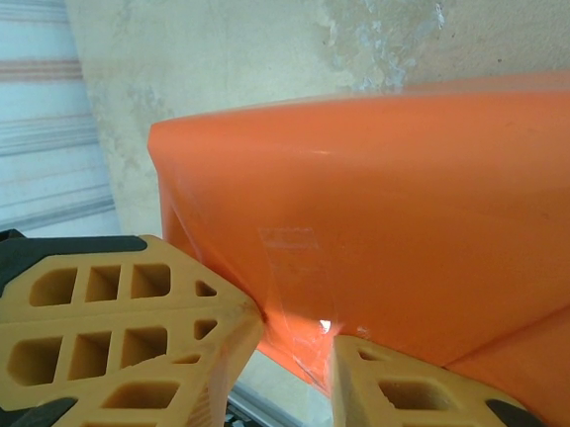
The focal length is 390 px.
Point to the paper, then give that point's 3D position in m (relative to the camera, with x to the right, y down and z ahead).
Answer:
(409,197), at (0.020, -0.003, 0.064)

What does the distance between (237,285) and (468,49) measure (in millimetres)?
168

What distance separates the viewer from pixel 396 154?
6.4 cm

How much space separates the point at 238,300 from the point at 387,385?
0.045 m

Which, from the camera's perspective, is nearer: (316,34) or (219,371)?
(219,371)

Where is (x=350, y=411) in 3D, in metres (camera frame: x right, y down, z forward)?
(0.013, 0.038, 0.075)

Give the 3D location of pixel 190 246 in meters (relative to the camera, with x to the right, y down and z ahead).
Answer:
(-0.030, 0.011, 0.124)

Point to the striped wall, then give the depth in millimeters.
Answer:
(24, 129), 579 millimeters

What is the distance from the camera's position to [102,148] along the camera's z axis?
2.024ft

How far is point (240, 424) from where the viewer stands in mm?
473

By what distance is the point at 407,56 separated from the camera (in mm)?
217

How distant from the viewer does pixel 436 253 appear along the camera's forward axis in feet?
0.208

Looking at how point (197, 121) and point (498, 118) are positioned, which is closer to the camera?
point (498, 118)

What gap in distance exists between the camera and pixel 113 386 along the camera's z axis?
69mm

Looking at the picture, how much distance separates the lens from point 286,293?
9.5cm

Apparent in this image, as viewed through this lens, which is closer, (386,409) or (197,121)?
(386,409)

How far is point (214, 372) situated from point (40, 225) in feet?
2.097

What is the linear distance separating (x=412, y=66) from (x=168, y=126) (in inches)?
6.06

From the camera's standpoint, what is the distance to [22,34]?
0.569m
